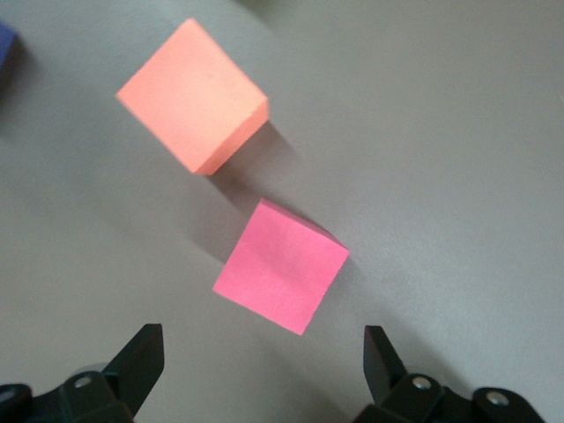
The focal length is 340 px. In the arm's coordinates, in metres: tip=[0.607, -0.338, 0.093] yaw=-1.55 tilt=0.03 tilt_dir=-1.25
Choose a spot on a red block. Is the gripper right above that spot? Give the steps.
Red block: pixel (282, 278)
Where the gripper would land: (265, 314)
Gap right in the image ≈ 0.010 m
Gap up in the image ≈ 0.023 m
Image right, in the arm's axes = (cos(yaw), sin(yaw)) = (cos(-1.55), sin(-1.55)) = (0.021, -1.000)
Image up, in the arm's axes = (-sin(yaw), cos(yaw)) = (1.000, 0.021)
Move = gap right × image right + gap up × image up = 0.010 × (0.021, -1.000) + 0.023 × (1.000, 0.021) = (0.023, -0.010) m
New position = tip + move = (0.607, -0.338) + (0.023, -0.010) = (0.630, -0.348) m
Distance to move = √(0.023² + (-0.010)²) = 0.025 m
Lined up (within 0.02 m)? 0.025 ≥ 0.02, so no
